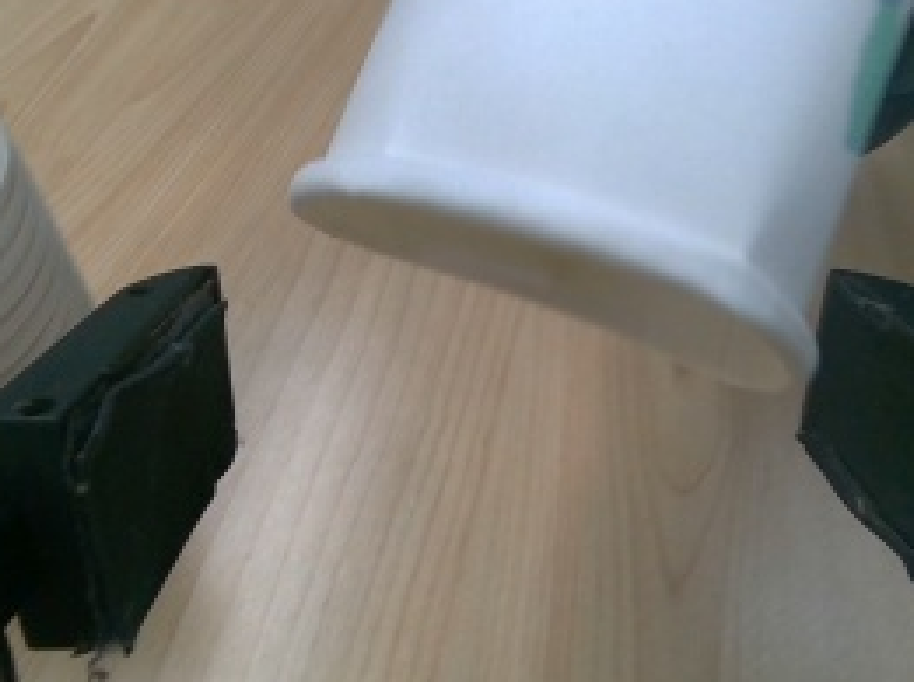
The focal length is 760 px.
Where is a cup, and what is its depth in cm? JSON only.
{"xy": [614, 103], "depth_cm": 6.6}
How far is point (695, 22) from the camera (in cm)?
6.7
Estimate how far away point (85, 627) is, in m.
0.073
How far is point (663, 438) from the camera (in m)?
0.229
